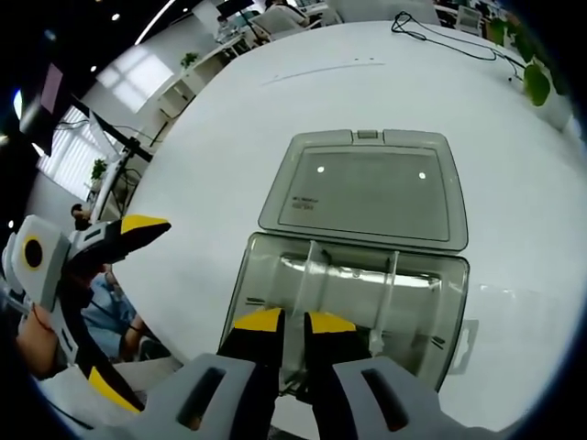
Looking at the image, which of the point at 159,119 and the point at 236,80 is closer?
the point at 236,80

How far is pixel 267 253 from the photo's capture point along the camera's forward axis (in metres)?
0.163

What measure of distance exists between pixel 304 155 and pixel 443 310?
194 mm

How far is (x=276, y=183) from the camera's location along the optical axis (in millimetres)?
179

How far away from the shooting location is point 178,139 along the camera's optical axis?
47.0 cm

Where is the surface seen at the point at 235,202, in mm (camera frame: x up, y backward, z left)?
(29, -245, 77)

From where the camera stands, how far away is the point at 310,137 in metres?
0.192

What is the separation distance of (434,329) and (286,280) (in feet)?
0.455

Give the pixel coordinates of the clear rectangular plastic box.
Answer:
(451, 316)

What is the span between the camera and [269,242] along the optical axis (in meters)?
0.157

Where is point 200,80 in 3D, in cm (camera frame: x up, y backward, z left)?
(261.3, -248.0, 169.3)

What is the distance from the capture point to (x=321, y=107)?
0.830 ft

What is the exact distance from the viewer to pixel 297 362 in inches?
5.47

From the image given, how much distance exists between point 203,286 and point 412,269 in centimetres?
22.6

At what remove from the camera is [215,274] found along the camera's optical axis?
213mm

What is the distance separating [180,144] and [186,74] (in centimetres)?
354.2

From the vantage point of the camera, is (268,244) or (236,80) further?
(236,80)

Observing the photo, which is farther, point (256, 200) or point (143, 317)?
point (143, 317)
